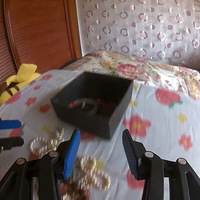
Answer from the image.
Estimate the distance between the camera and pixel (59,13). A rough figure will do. 877 millimeters
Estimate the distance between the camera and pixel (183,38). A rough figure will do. 1260 millimeters
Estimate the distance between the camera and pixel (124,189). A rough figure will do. 122 millimeters
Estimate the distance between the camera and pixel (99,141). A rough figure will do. 192 millimeters
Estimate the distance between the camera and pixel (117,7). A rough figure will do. 1441 millimeters
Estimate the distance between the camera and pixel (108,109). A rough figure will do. 245 millimeters
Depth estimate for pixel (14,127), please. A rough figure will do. 171 millimeters
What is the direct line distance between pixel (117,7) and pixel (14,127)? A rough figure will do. 2085 millimeters
